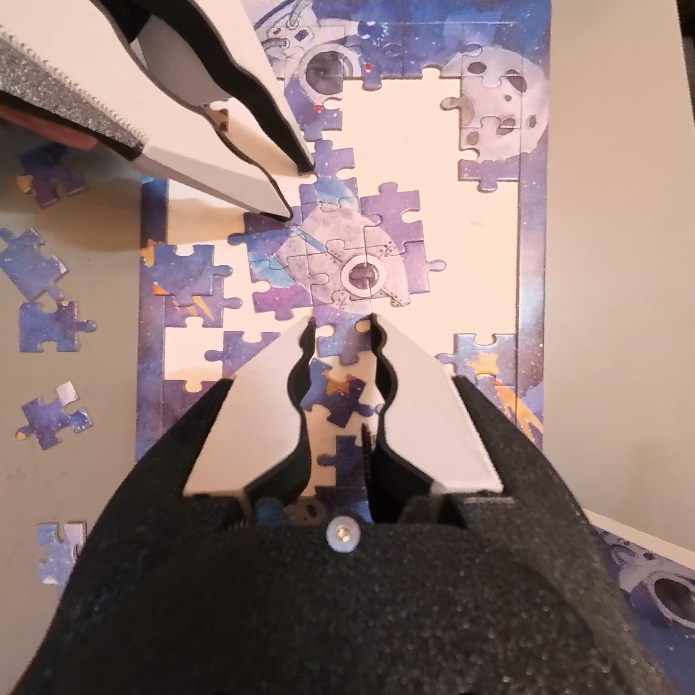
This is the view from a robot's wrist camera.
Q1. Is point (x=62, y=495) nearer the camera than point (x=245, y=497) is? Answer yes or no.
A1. No

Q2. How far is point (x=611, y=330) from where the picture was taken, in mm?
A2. Approx. 151 mm

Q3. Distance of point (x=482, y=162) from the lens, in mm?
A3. Approx. 154 mm

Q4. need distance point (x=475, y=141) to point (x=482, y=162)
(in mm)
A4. Approx. 12 mm

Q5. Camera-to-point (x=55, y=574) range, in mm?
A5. Approx. 157 mm

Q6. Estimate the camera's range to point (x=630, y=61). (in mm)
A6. Approx. 152 mm

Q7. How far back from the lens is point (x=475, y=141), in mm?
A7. Approx. 154 mm

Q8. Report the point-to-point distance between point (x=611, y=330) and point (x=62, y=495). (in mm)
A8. Approx. 305 mm

